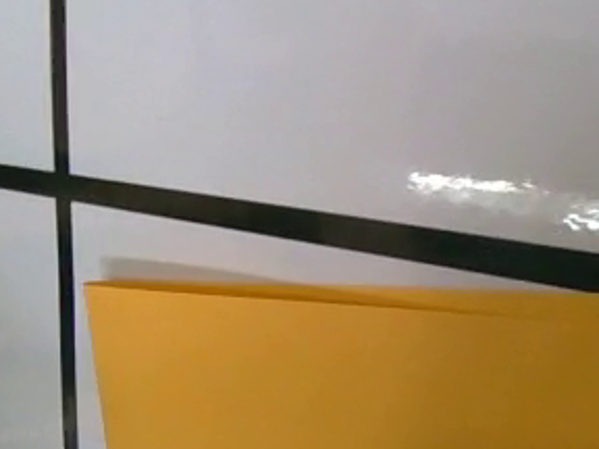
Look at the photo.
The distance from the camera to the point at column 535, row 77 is 79 mm.
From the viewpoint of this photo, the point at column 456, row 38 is 85 mm away.
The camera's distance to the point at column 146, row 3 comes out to 115 mm.
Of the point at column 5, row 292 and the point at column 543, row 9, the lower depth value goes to the point at column 543, row 9.
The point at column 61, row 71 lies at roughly 129 mm from the camera.
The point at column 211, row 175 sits 110 mm from the camera.
